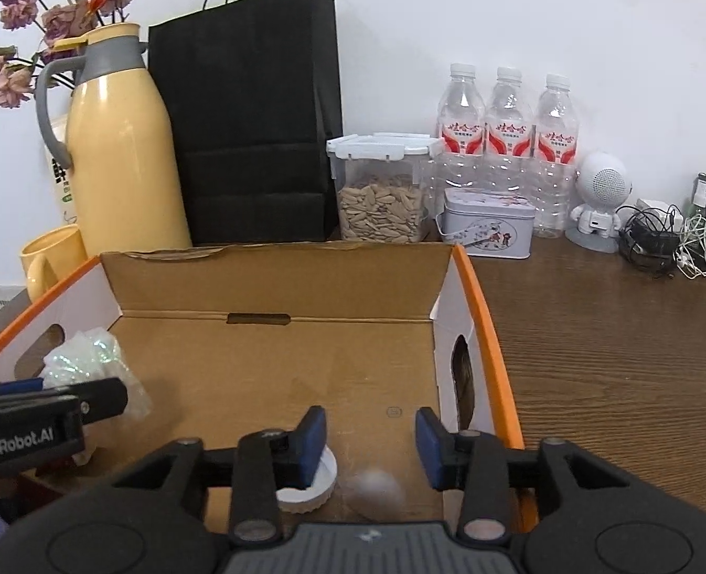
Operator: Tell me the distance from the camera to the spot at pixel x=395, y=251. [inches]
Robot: 11.4 in from the camera.
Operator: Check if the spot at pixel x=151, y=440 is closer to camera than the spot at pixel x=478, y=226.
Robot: yes
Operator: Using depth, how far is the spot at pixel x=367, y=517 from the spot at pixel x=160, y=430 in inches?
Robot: Around 5.8 in.
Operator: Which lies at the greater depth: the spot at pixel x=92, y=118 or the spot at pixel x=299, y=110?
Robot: The spot at pixel x=299, y=110, by depth.
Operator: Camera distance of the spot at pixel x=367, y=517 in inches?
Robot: 6.7 in or so.
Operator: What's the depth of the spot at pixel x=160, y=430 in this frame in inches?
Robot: Its depth is about 8.8 in.
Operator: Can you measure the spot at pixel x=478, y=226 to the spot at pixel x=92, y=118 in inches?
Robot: They're about 17.6 in apart.
